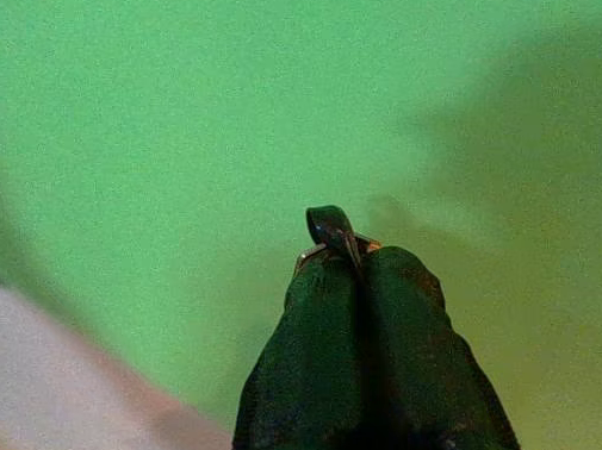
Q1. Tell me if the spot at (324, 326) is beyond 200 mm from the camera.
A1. no

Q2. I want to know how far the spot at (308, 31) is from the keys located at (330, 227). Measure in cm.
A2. 4.3

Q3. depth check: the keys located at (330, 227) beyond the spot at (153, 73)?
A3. no

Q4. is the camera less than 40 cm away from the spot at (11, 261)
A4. yes

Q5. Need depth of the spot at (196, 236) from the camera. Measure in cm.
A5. 16.6

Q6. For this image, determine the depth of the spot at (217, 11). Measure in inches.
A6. 4.6

